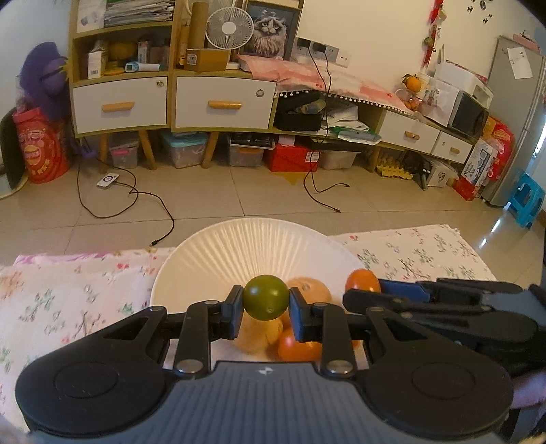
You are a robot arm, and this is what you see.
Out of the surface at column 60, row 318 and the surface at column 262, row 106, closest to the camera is the surface at column 60, row 318.
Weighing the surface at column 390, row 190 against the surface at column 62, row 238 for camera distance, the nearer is the surface at column 62, row 238.
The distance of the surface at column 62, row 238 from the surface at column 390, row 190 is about 1.45 metres.
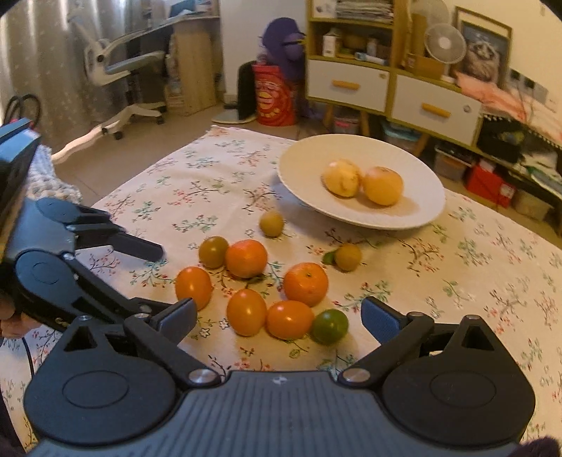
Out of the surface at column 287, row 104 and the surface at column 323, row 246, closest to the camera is the surface at column 323, row 246.
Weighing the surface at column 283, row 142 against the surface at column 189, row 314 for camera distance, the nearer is the surface at column 189, row 314.
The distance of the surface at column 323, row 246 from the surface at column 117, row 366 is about 0.24 metres.
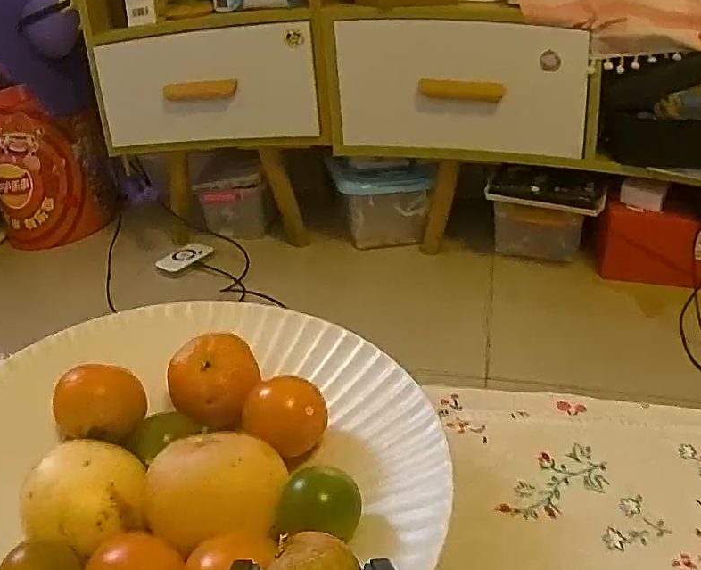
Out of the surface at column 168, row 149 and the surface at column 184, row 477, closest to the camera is the surface at column 184, row 477.
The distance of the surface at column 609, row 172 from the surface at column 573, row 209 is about 0.12 metres.
